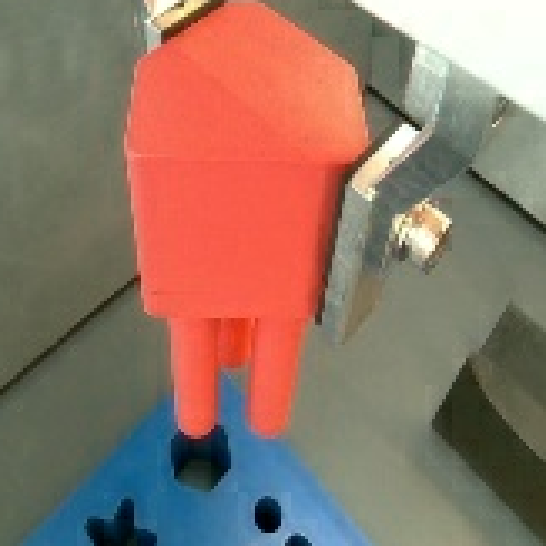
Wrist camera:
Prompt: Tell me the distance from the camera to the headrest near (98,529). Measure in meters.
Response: I can't spot any headrest.

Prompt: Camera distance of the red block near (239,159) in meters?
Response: 0.118 m from the camera.

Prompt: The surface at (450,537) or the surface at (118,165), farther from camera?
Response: The surface at (118,165) is further away.

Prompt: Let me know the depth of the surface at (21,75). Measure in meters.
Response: That's 0.412 m.

